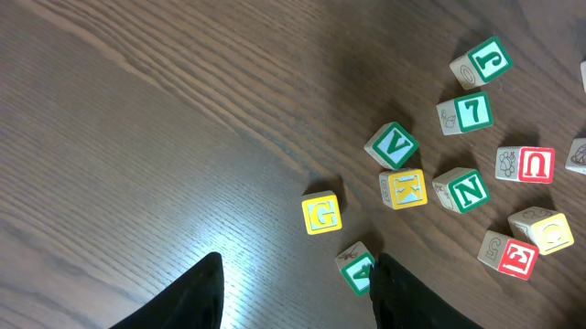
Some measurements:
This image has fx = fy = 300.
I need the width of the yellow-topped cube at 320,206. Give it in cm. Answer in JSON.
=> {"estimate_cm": 2.9}
